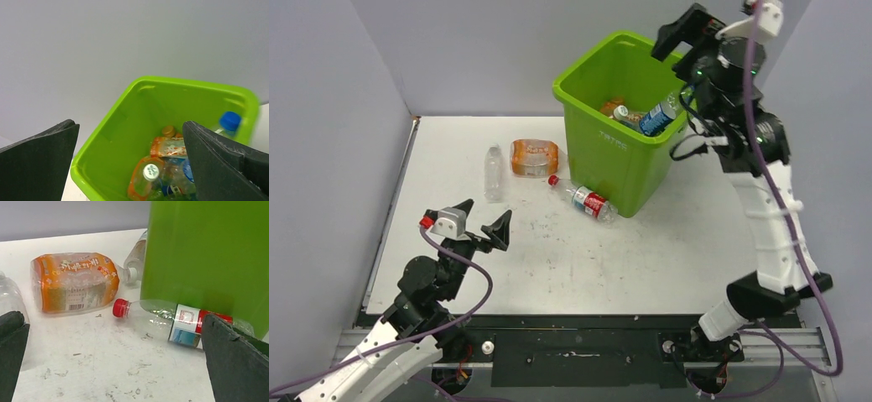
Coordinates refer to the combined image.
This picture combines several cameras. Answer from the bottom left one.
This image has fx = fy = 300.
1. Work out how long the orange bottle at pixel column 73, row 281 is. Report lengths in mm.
about 202 millimetres
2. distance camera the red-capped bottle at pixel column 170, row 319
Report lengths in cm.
about 47.9 centimetres
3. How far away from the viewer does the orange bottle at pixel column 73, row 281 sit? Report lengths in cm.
about 51.4 centimetres
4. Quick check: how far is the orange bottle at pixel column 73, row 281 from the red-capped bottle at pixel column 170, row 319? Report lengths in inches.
about 6.9 inches
